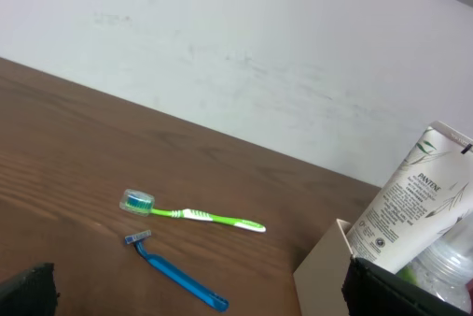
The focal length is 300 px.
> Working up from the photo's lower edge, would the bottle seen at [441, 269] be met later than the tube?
no
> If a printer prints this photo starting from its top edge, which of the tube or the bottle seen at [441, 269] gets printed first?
the tube
